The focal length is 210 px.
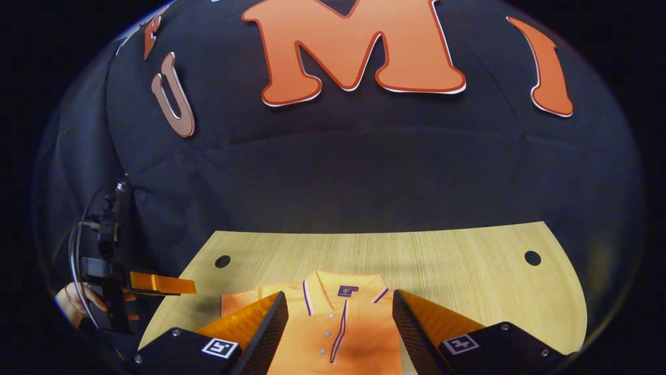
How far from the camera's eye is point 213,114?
39.4cm

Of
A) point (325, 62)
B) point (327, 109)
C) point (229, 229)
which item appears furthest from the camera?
point (229, 229)

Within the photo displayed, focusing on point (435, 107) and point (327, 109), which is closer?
point (435, 107)

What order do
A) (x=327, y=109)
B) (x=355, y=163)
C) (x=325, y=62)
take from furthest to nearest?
1. (x=355, y=163)
2. (x=327, y=109)
3. (x=325, y=62)

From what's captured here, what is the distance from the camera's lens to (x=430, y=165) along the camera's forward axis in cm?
37.3

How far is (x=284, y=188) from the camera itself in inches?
19.04

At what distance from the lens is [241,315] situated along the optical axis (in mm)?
94

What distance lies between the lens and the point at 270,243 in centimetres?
54.7

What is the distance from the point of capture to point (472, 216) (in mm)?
424

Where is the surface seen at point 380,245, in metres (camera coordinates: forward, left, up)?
(0.476, -0.115, -0.156)

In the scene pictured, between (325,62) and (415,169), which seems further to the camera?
(415,169)

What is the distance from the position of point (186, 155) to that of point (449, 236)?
747mm

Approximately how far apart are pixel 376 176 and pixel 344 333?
1.134 ft

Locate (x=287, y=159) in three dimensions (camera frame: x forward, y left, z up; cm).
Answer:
(43.4, 9.8, 6.9)

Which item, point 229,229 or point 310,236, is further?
point 229,229

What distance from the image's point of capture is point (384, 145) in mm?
371

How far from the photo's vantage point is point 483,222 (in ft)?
1.40

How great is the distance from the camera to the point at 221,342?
0.187 feet

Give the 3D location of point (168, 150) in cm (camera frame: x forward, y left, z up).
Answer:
(48.0, 49.8, 14.6)

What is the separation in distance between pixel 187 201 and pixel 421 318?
75.9cm

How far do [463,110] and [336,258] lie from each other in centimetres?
44.4

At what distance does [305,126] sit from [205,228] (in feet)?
1.92

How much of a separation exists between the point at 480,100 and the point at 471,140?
0.296ft
